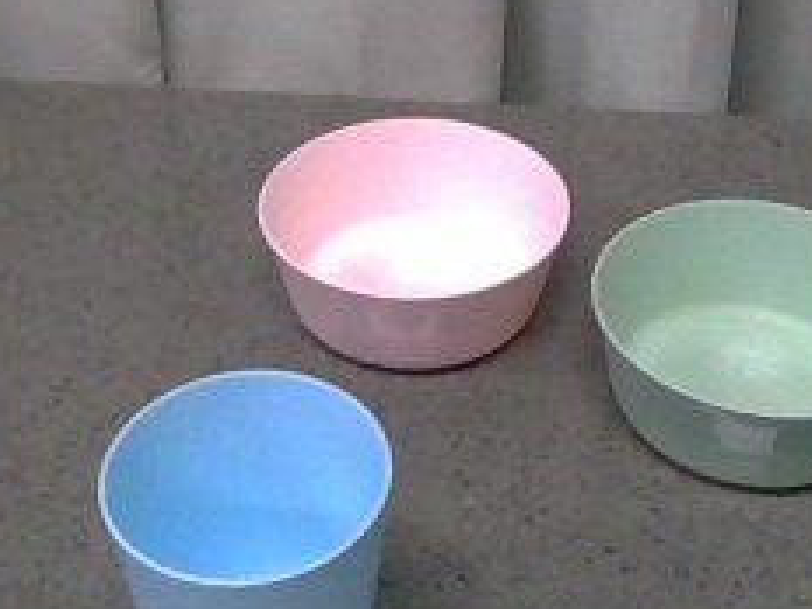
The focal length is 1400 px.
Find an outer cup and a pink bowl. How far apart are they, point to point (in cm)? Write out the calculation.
Outer cup: pixel (246, 484), depth ~ 40.9 cm
Pink bowl: pixel (418, 232), depth ~ 58.5 cm
Difference across the image ~ 7.7 cm
Depth difference = 58.5 - 40.9 = 17.6 cm
Total distance = sqrt(difference across the image**2 + depth difference**2) = sqrt(7.7**2 + 17.6**2) = 19.2 cm
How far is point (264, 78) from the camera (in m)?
0.704
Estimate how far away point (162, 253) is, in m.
0.581
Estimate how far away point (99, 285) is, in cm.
56.2
